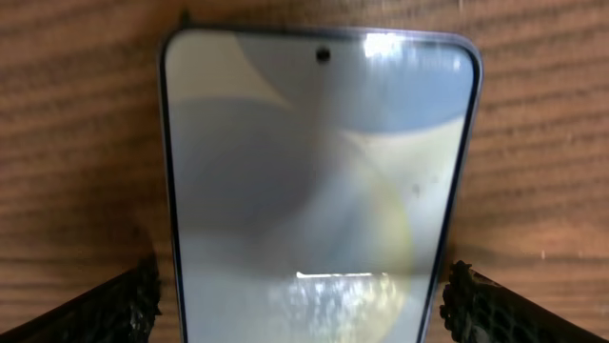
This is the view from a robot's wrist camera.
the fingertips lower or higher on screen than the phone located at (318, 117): lower
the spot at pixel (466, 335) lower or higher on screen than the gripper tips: lower
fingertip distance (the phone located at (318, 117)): 0.051 meters
